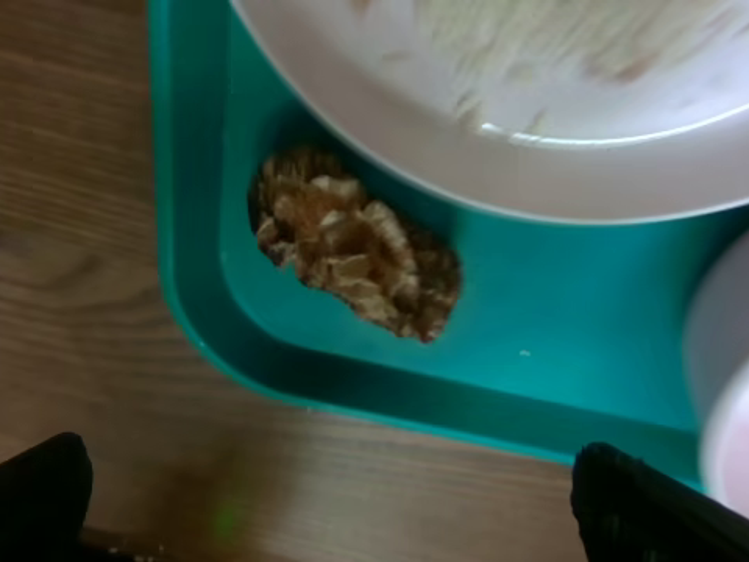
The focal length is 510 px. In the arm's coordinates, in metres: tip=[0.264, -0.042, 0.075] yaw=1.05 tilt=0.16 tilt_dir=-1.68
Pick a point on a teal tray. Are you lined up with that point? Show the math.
Teal tray: pixel (548, 373)
Spot straight below the gripper: (361, 300)
Error right in the image ≈ 0.065 m
Error up in the image ≈ -0.039 m
Image right, in the arm's axes = (cos(yaw), sin(yaw)) = (cos(1.05), sin(1.05)) = (0.498, 0.867)
Image up, in the arm's axes = (-sin(yaw), cos(yaw)) = (-0.867, 0.498)
Move = error right * image right + error up * image up = 0.065 * (0.498, 0.867) + (-0.039) * (-0.867, 0.498) = (0.066, 0.037) m
Target = tip + move = (0.264, -0.042) + (0.066, 0.037) = (0.330, -0.005) m
Distance to move = sqrt(0.066^2 + 0.037^2) = 0.076 m
Lined up (within 0.02 m)? 0.076 >= 0.02, so no
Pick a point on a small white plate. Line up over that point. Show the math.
Small white plate: pixel (687, 141)
Spot straight below the gripper: (361, 300)
Error right in the image ≈ 0.080 m
Error up in the image ≈ 0.046 m
Image right, in the arm's axes = (cos(yaw), sin(yaw)) = (cos(1.05), sin(1.05)) = (0.498, 0.867)
Image up, in the arm's axes = (-sin(yaw), cos(yaw)) = (-0.867, 0.498)
Move = error right * image right + error up * image up = 0.080 * (0.498, 0.867) + 0.046 * (-0.867, 0.498) = (0.000, 0.092) m
Target = tip + move = (0.264, -0.042) + (0.000, 0.092) = (0.264, 0.050) m
Distance to move = sqrt(0.000^2 + 0.092^2) = 0.092 m
Lined up already (within 0.02 m)? 0.092 >= 0.02, so no
